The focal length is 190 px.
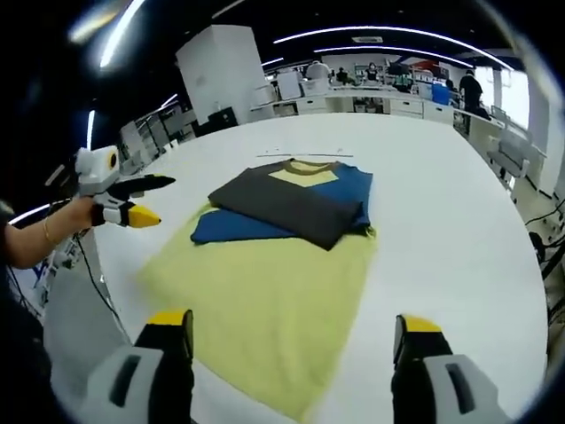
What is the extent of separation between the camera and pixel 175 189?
0.581 meters

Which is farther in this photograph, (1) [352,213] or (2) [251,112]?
(2) [251,112]

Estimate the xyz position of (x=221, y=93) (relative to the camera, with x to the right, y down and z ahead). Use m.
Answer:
(-0.952, -1.840, 2.350)

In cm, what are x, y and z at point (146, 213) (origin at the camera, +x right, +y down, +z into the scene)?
(-18.0, -0.2, 20.0)

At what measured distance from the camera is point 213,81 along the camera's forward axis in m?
2.244

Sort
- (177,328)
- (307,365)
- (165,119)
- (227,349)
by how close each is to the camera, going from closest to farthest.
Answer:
(177,328) < (307,365) < (227,349) < (165,119)

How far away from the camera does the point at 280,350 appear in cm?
14.6

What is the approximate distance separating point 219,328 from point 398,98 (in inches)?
94.30

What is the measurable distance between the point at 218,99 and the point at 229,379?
315.6 cm

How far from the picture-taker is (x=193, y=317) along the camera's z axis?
19.6 centimetres

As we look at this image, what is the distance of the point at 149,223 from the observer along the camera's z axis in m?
0.202

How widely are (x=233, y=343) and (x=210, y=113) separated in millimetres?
3236

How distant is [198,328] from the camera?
0.596 feet

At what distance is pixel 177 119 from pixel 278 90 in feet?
14.602

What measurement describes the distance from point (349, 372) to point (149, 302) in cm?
30.9

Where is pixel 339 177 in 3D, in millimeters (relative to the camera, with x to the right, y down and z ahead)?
(111, -68, 352)

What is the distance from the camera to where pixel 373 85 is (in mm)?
3885

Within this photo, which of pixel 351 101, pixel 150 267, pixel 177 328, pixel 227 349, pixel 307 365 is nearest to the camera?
pixel 177 328

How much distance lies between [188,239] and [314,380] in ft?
1.032

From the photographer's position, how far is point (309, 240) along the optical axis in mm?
251

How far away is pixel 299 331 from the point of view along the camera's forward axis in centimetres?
15.9

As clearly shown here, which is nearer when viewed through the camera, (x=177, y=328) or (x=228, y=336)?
(x=177, y=328)

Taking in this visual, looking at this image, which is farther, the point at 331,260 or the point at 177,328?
the point at 331,260
